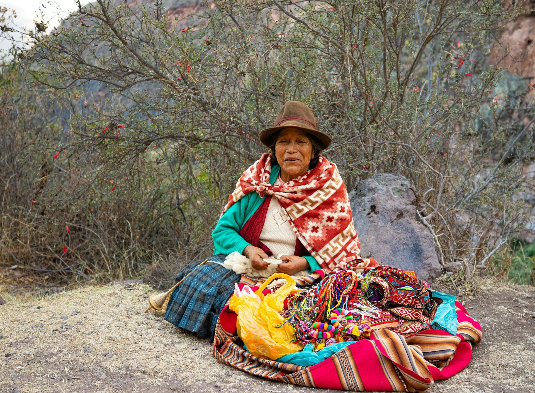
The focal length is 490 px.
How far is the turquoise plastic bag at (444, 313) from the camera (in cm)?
311.9
